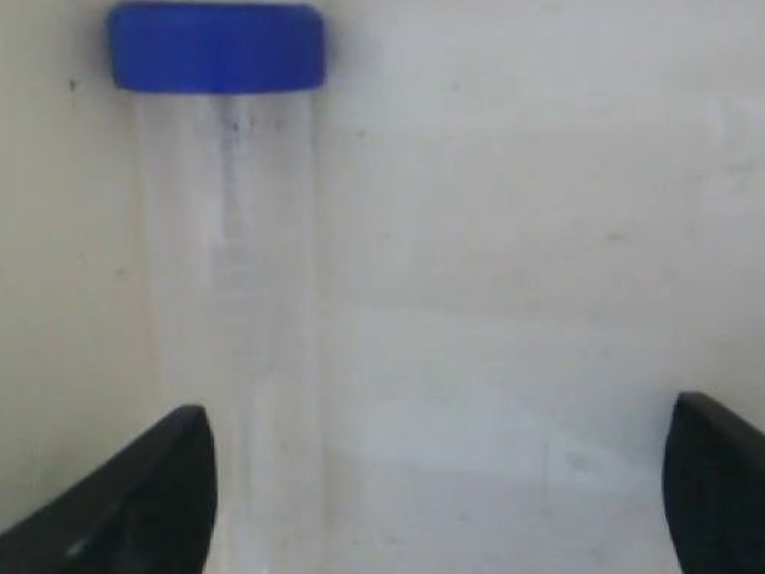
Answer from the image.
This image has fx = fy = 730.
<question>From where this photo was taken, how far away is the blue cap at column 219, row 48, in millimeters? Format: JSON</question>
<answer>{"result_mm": 113}</answer>
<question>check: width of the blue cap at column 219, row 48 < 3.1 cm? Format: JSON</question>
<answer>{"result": true}</answer>
